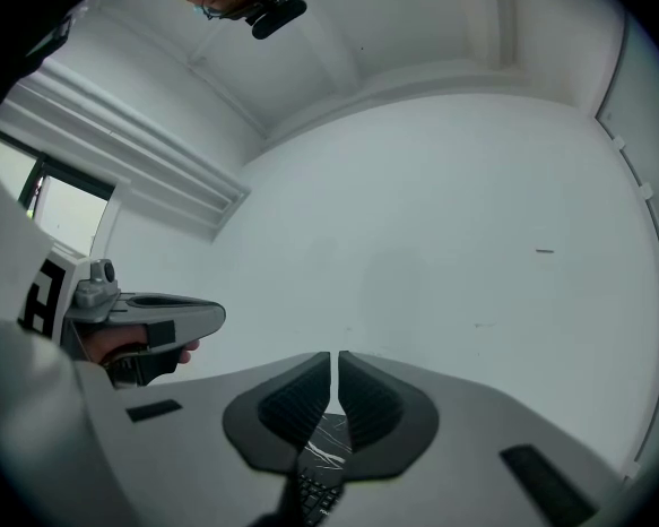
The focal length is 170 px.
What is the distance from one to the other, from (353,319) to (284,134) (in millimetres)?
2011

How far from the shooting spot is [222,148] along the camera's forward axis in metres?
1.44

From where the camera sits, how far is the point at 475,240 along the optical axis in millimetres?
507

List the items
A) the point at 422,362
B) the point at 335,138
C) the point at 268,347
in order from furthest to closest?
the point at 335,138 → the point at 268,347 → the point at 422,362

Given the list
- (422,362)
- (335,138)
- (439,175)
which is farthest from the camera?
(335,138)

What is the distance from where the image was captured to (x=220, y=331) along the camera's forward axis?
3.601ft

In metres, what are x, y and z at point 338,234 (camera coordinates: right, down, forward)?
(0.042, -0.136, 0.798)

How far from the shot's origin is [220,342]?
42.20 inches

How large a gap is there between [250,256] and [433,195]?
110.5 cm

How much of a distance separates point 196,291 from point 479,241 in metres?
2.01

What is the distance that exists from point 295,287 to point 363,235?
417 mm

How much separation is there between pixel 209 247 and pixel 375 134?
5.550 ft

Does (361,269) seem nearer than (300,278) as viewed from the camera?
Yes

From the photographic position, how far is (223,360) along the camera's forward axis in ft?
3.34

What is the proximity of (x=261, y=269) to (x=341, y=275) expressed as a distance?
0.54 meters

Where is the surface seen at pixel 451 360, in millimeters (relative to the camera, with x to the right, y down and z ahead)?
(413, 324, 453)

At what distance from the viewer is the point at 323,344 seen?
69.9 centimetres

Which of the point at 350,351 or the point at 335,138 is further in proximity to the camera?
the point at 335,138

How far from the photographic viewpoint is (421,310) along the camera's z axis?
550 millimetres

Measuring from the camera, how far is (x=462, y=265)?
51.4 cm

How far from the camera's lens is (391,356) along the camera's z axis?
1.821 ft

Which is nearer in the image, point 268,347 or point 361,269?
point 361,269

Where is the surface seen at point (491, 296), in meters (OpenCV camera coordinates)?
(0.546, 0.108, 0.439)
